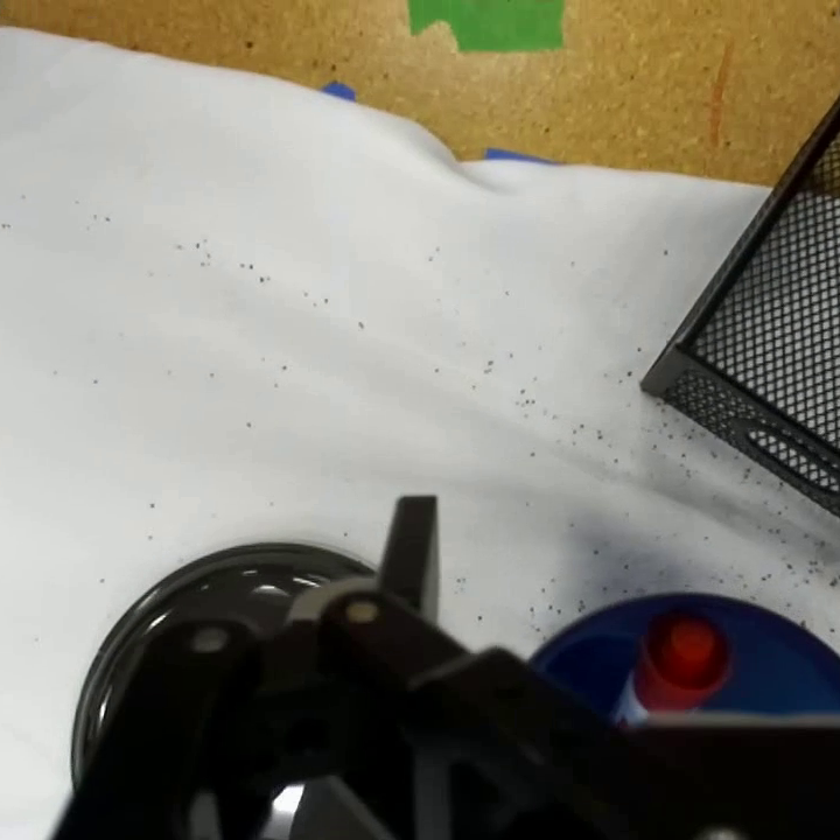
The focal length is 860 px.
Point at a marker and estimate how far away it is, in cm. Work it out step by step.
Pixel: (680, 674)
Endpoints: (637, 661), (714, 693)
Apparent span = √((714 - 637)² + (693 - 661)²) = 83 px
Real span ≈ 1.6 cm
Depth = focal length · real span / apparent span = 860 · 1.6 / 83 = 16.6 cm
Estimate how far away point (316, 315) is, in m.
0.293
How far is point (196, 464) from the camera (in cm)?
28.5
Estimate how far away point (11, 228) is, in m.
0.295
